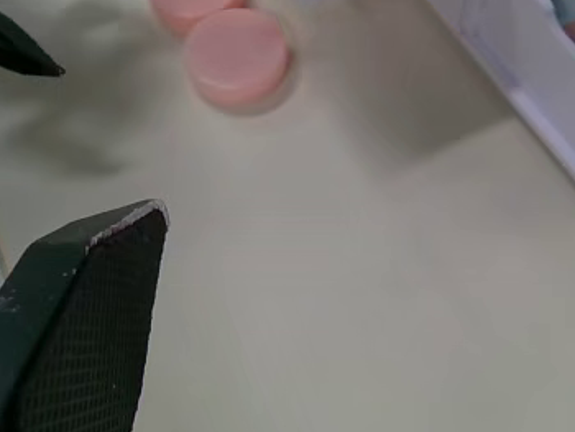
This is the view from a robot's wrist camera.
Let me know the depth of the spot at (496, 143). [inches] Answer in a sentence.
Answer: That's 12.2 inches.
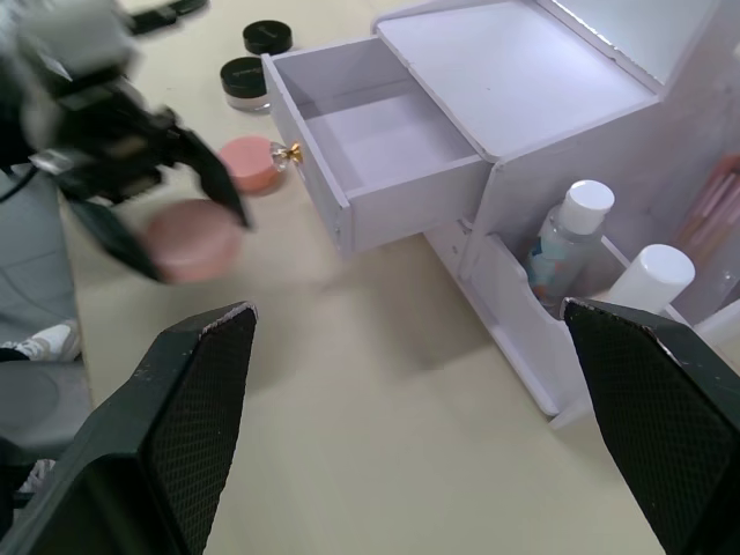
Let me know the depth of the spot at (68, 342). [inches] Answer in a sentence.
Answer: That's 38.5 inches.
